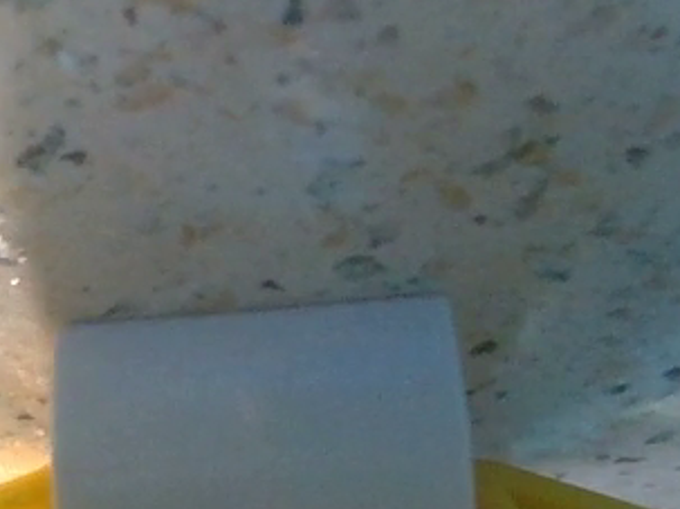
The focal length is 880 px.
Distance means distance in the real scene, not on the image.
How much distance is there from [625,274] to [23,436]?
57 mm

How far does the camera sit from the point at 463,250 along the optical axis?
0.223ft

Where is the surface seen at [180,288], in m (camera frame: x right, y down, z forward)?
(-0.012, 0.003, 0.068)

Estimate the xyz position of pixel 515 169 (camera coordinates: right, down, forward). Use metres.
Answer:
(0.012, -0.006, 0.061)

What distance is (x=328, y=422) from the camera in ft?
0.222

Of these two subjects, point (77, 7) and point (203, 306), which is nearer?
point (77, 7)

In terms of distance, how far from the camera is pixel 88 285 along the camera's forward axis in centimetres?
6.7

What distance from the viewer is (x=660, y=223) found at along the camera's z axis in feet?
0.224

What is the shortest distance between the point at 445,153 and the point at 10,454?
0.184 ft

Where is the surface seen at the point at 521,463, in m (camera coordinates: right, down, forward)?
(0.020, 0.023, 0.102)

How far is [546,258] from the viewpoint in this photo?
0.231 ft

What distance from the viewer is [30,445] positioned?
8.7 centimetres

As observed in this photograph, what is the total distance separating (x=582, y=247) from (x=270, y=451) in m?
0.029

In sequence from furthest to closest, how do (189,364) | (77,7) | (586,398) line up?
1. (586,398)
2. (189,364)
3. (77,7)

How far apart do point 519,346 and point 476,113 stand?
0.100 feet

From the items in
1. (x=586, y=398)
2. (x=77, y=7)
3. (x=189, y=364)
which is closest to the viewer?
(x=77, y=7)

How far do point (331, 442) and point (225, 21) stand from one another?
3.4cm

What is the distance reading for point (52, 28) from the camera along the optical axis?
4.7 centimetres

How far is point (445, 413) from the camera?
6.9 cm

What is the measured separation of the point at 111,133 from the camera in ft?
0.178

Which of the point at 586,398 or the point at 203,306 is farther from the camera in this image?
the point at 586,398
